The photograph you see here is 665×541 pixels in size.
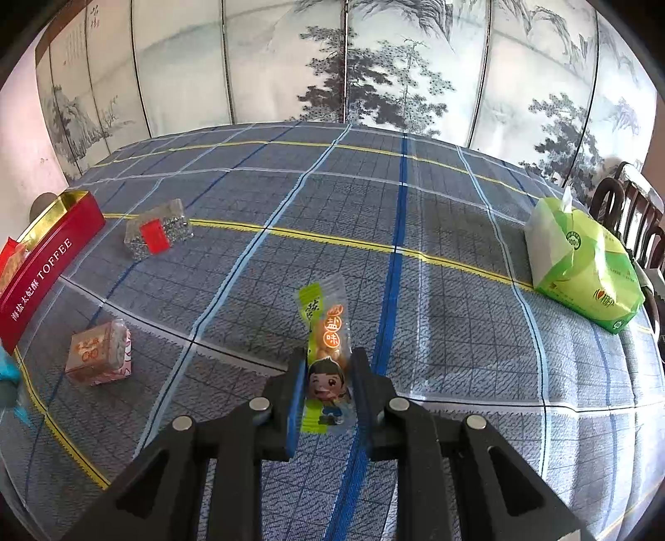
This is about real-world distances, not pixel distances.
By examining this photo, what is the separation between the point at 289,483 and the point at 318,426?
0.031 meters

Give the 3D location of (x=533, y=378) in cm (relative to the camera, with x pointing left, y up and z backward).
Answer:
(-12.6, -5.5, -11.1)

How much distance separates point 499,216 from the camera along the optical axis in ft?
0.750

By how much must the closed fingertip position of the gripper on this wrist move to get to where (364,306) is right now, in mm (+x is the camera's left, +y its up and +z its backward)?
(-21, 26, -22)

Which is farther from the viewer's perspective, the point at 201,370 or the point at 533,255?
the point at 533,255

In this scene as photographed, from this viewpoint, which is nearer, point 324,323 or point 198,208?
point 324,323

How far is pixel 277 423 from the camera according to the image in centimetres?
7.2

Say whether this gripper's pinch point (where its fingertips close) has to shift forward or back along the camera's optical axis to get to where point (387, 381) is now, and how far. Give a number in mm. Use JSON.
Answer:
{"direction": "back", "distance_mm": 34}

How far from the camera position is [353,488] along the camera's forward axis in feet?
0.281

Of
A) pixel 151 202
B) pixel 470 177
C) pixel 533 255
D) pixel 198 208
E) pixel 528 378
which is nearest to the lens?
pixel 528 378

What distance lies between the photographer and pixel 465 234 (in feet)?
0.663

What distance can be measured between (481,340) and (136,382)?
209 mm

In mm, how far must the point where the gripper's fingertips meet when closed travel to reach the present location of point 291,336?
25

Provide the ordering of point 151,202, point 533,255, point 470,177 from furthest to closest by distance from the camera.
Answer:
point 470,177 > point 151,202 > point 533,255

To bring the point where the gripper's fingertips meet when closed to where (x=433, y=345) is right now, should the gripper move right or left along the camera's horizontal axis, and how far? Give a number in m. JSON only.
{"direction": "right", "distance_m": 0.059}

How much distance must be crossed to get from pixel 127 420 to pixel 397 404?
143mm

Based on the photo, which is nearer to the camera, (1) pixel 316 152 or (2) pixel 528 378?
(2) pixel 528 378

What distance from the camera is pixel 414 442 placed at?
0.198 ft

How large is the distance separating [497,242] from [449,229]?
51mm

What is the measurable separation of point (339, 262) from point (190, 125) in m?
1.207

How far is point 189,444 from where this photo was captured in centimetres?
5.6

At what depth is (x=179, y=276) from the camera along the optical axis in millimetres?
166

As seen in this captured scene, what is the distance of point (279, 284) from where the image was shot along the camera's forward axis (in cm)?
16.2

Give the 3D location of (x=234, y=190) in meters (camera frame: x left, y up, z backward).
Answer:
(0.099, 0.104, -0.246)

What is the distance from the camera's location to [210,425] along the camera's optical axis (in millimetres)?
68

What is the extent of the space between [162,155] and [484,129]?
3.383 feet

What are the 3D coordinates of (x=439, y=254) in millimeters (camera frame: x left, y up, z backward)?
(-87, 26, -183)
